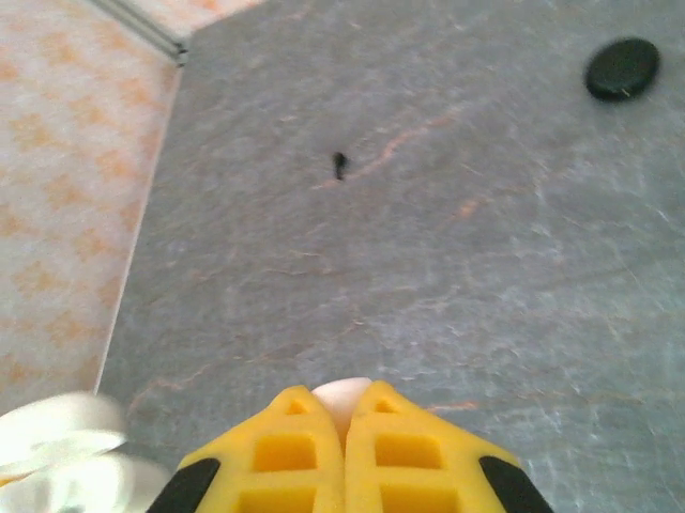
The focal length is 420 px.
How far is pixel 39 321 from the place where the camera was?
2.131 ft

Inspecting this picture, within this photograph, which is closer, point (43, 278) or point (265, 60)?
point (265, 60)

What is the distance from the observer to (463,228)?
374mm

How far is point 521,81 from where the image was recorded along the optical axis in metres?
0.376

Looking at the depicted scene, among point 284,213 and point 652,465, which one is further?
point 284,213

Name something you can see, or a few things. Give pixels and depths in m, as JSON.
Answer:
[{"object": "earbud", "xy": [339, 162], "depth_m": 0.467}]

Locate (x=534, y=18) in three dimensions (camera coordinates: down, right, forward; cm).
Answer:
(-21.8, 17.4, 38.4)

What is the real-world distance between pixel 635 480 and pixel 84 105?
0.848 m

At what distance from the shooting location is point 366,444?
6.7 centimetres

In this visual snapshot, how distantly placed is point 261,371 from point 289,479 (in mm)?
427

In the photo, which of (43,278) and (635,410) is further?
(43,278)

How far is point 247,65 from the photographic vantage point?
0.621m

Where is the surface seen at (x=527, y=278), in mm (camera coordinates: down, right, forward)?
(20, 144, 334)

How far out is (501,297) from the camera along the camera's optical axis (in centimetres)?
34.1

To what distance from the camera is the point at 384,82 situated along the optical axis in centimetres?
46.5

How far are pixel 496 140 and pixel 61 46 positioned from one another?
690 millimetres

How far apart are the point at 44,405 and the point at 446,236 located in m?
0.322

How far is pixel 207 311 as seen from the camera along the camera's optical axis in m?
0.540
